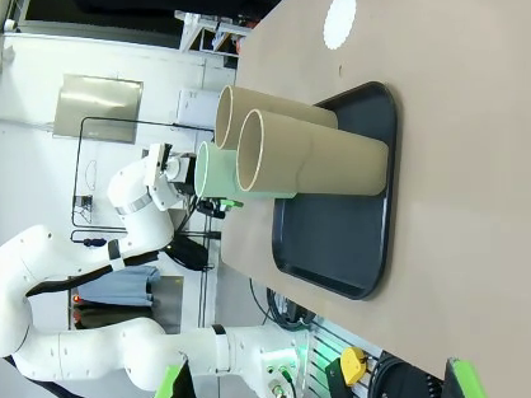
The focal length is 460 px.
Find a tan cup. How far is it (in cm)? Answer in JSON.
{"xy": [286, 155], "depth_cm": 44.4}
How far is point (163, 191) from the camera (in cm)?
81.4
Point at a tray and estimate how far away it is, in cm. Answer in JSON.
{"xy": [330, 238], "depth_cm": 63.4}
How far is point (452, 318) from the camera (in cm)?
41.2
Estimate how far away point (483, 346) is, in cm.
37.4
